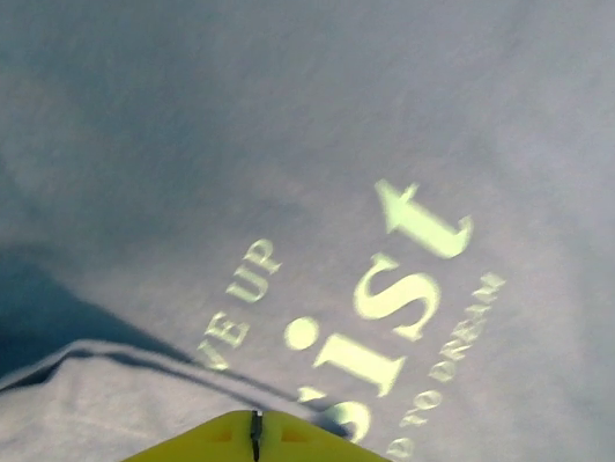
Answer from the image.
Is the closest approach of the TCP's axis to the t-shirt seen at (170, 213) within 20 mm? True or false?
false
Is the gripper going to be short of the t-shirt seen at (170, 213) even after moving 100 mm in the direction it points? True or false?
false
